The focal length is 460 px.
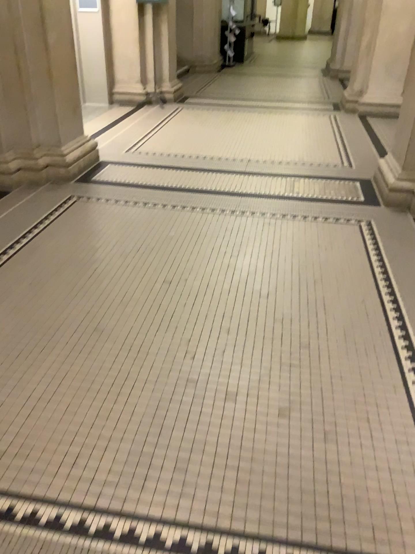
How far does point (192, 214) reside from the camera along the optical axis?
11.8 feet

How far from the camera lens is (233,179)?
4.36 meters

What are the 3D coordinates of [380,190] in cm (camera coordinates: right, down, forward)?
(151, -70, 400)

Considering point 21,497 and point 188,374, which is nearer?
point 21,497

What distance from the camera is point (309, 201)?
3.90 metres

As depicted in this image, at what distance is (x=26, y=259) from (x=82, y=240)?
0.41 m

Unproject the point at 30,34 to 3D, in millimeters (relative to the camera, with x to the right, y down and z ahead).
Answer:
(-1418, -1899, 3693)

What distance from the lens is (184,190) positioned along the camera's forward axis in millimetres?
4047

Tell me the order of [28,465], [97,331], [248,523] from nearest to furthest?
[248,523], [28,465], [97,331]

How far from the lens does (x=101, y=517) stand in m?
1.43

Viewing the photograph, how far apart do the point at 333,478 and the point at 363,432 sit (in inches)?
10.2

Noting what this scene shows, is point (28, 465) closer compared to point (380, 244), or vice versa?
point (28, 465)

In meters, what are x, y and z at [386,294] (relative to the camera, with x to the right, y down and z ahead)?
(1.03, 0.13, 2.63)

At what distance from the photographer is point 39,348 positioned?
7.05 feet

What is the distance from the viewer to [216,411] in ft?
6.03

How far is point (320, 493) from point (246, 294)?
1.24 meters

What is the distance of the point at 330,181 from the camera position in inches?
171

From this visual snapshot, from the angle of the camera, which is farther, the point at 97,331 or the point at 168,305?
the point at 168,305

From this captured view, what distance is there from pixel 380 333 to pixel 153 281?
1276 millimetres

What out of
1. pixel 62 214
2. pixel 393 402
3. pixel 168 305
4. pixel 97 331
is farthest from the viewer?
pixel 62 214

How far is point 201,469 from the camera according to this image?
1.61 metres

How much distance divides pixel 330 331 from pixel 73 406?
1.28m

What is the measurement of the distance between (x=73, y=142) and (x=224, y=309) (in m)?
2.67
